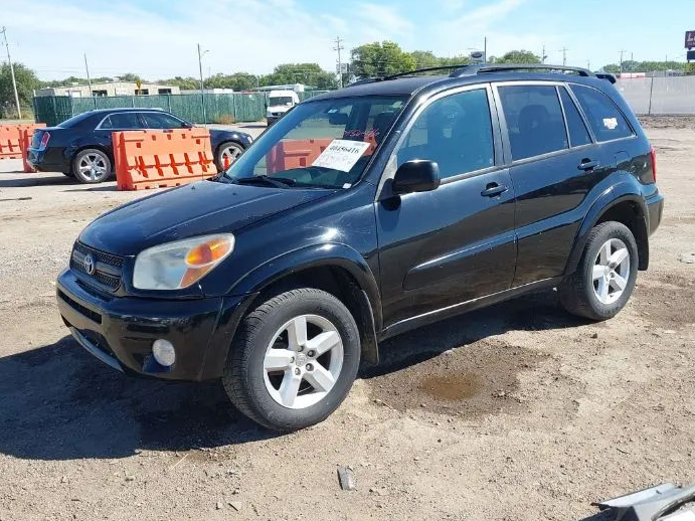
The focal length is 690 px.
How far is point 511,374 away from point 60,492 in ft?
8.86

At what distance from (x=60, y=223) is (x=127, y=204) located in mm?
5727

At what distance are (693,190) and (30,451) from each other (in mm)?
11074

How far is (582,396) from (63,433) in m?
2.95

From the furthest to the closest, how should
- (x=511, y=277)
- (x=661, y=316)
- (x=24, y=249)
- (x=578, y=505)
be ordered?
(x=24, y=249) → (x=661, y=316) → (x=511, y=277) → (x=578, y=505)

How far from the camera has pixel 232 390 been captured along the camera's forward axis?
344cm

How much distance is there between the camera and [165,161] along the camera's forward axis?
43.9ft

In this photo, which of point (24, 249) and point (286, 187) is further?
point (24, 249)

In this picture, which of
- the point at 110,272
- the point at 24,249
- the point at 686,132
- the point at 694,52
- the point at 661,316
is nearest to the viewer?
the point at 110,272

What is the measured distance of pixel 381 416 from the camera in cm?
386

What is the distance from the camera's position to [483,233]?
4303 millimetres

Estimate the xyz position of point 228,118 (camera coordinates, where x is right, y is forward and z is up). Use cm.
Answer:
(-860, 4950, 1031)

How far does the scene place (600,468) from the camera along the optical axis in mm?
3272

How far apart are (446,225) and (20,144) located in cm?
1964

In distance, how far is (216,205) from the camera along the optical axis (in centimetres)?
388

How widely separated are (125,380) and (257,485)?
1562 millimetres

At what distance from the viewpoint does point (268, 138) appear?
16.2 ft

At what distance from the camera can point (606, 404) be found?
3.93 m

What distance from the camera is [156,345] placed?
3.34 metres

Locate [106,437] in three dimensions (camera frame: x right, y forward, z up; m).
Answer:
(-1.31, 3.67, -0.96)

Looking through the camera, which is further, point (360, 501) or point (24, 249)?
point (24, 249)

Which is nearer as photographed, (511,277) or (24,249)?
(511,277)

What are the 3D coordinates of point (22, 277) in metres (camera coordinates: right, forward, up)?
(-3.27, 6.81, -0.17)
